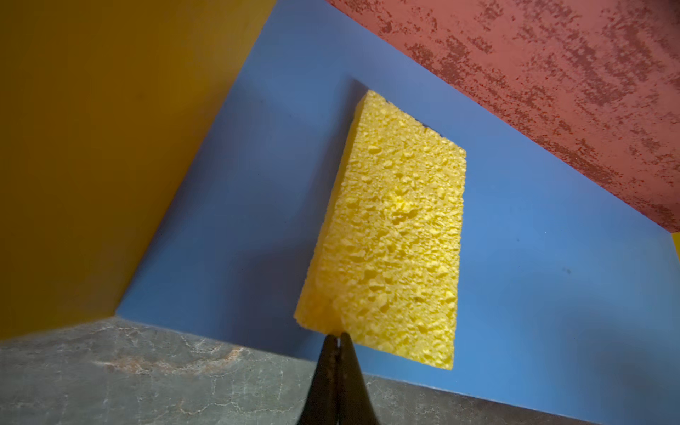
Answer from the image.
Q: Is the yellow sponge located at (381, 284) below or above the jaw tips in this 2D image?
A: Above.
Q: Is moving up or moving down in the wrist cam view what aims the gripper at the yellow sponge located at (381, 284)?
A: up
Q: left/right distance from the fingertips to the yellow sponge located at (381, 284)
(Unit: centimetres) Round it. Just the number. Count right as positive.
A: +2
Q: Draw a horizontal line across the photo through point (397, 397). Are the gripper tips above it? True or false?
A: True.
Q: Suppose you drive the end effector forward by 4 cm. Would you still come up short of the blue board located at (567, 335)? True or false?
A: True.
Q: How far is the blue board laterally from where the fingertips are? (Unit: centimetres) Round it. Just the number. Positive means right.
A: +16
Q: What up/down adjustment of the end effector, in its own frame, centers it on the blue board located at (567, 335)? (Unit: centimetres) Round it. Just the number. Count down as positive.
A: +6
